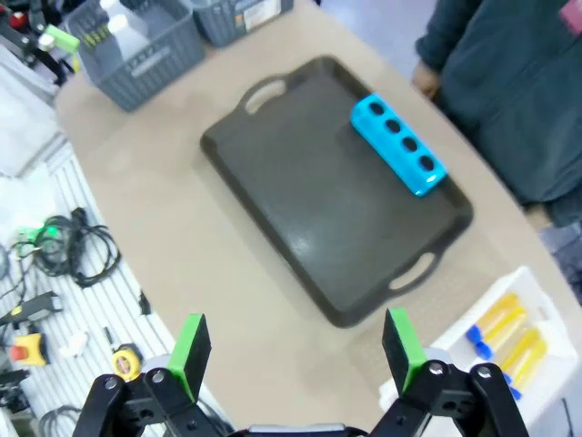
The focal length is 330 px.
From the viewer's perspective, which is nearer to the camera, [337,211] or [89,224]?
[337,211]

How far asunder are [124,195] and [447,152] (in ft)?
1.91

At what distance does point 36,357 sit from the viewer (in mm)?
577

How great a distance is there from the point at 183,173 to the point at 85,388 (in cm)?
56.2

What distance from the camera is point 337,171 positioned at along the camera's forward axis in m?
0.52

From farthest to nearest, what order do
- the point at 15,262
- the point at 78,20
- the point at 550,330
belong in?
the point at 15,262 → the point at 78,20 → the point at 550,330

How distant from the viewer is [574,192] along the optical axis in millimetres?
448

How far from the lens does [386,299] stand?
0.45m

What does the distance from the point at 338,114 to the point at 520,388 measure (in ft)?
1.84

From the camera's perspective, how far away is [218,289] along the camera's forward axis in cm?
50.1

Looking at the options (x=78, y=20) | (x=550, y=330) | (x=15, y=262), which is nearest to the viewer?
(x=550, y=330)

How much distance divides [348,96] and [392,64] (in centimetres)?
128.9

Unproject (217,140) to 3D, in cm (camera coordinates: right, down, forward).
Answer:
(-12.8, -14.4, 54.7)

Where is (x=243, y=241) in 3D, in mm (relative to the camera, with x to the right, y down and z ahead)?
(-76, 28, 514)

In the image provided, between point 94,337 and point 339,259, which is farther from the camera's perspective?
point 94,337

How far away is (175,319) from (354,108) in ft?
1.45

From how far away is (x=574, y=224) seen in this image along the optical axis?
1223 mm

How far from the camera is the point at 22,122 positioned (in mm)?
1329

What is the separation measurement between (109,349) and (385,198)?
25.52 inches

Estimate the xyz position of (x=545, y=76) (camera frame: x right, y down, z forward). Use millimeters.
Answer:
(367, -213, 342)

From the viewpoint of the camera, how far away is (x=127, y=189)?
551 mm

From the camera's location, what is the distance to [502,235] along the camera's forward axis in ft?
1.58
